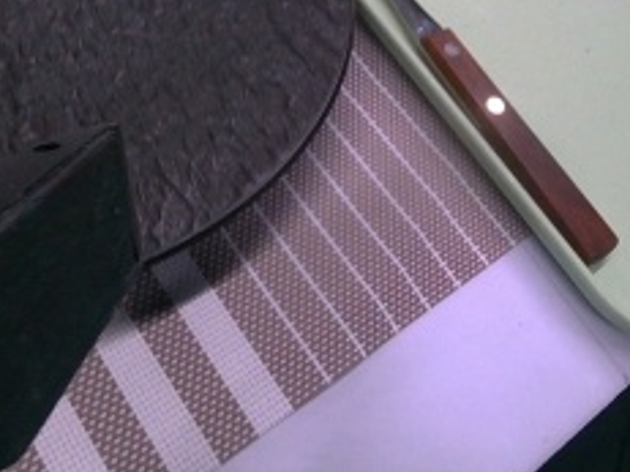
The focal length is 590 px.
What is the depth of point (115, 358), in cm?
15.8
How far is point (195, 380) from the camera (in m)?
0.159
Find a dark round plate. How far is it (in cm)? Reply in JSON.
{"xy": [45, 4], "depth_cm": 19.4}
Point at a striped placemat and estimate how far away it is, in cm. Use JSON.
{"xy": [383, 222], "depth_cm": 19.2}
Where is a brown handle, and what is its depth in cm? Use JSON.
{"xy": [505, 132], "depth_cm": 20.2}
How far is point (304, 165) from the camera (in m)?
0.195
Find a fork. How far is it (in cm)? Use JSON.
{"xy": [579, 222], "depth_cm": 19.1}
